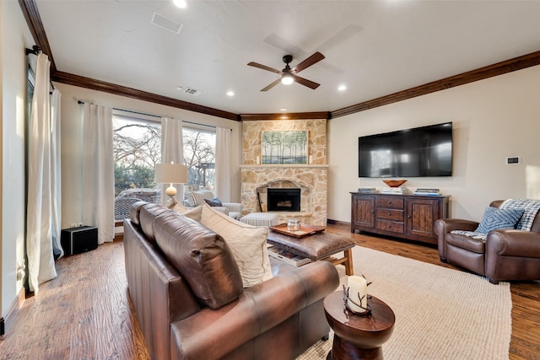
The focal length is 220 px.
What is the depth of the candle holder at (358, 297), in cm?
108.9
